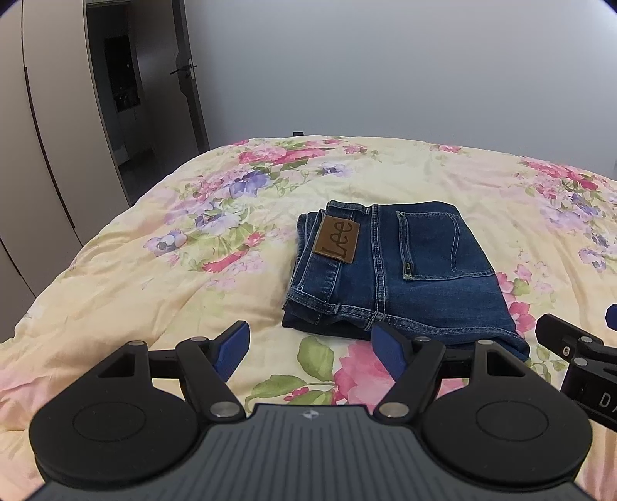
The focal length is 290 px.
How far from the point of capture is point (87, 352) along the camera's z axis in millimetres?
263

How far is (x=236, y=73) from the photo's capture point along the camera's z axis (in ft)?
5.943

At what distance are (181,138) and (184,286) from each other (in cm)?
210.4

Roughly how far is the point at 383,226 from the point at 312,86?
1766 millimetres

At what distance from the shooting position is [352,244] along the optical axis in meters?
0.372

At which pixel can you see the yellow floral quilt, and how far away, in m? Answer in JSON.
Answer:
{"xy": [162, 270], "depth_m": 0.391}

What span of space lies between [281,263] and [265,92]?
196.0cm

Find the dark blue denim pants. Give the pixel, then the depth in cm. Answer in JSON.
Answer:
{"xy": [390, 278], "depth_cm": 31.1}

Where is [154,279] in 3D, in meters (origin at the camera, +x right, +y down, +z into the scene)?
(-0.221, 0.030, 0.366)

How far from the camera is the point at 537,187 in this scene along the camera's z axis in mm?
506

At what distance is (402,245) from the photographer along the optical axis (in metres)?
0.371

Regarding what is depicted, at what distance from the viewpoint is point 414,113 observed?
161.0cm

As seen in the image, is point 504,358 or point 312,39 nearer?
point 504,358

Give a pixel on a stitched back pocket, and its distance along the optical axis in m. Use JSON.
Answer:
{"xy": [436, 243], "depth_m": 0.363}

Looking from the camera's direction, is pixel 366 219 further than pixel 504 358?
Yes

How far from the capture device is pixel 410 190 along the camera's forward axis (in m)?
0.531

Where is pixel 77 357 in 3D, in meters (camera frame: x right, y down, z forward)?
(-0.292, 0.125, 0.257)

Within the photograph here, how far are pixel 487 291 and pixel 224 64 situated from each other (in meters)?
2.308

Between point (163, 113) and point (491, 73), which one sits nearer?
point (491, 73)

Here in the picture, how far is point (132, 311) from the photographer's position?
316 millimetres
